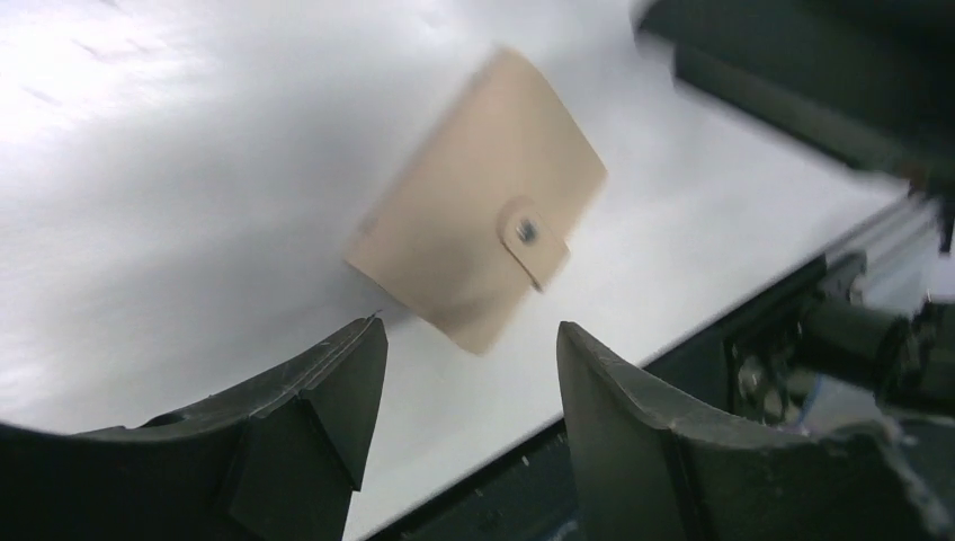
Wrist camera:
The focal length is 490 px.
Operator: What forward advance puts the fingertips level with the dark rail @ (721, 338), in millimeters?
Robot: 97
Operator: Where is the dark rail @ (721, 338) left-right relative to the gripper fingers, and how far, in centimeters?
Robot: right 16.6
